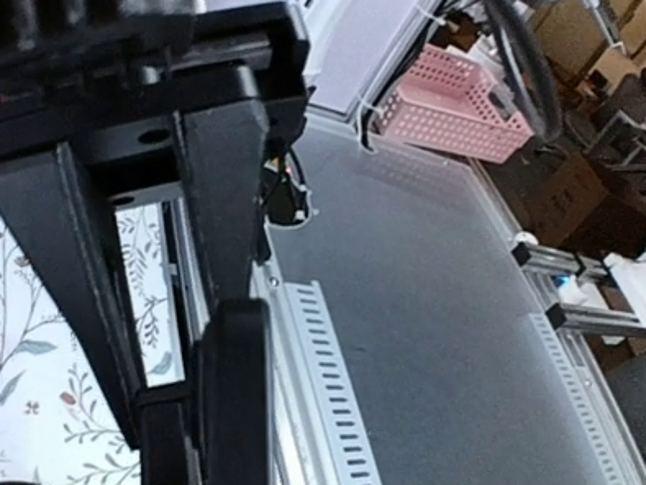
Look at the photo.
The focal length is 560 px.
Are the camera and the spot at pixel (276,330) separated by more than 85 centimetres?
nope
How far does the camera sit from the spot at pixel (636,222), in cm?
about 261.9 centimetres
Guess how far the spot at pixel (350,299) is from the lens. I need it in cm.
about 53.9 centimetres
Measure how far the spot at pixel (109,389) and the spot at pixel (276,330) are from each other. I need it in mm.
about 342 millimetres
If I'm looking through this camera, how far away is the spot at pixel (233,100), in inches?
about 4.8 inches
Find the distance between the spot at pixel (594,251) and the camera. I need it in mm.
about 2670 millimetres
